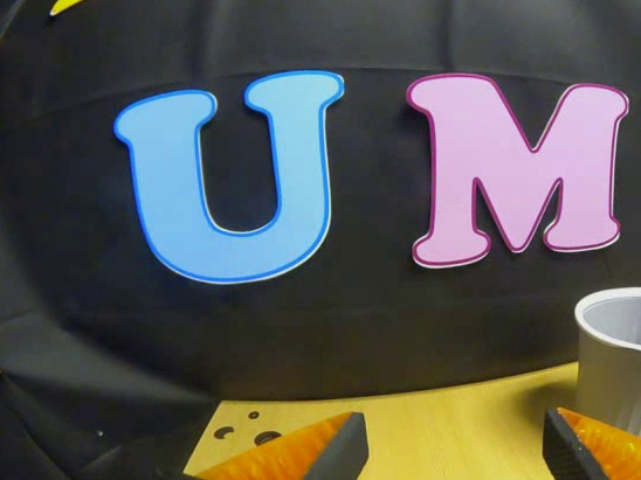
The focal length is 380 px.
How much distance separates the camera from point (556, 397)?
50.2 centimeters
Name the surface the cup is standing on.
A light wooden tabletop
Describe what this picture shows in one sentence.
A blue letter U and a pink letter M are mounted on a black backdrop, above a light wooden surface with a pale cup at the right and orange-and-dark gripper fingers at the bottom.
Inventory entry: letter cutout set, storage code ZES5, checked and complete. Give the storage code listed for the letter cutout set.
ZES5
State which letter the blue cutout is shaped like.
The letter U
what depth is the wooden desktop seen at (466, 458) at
43.6 centimeters
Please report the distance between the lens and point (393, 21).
41.5 centimeters
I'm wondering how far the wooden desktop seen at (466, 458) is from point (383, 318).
27.8 centimeters
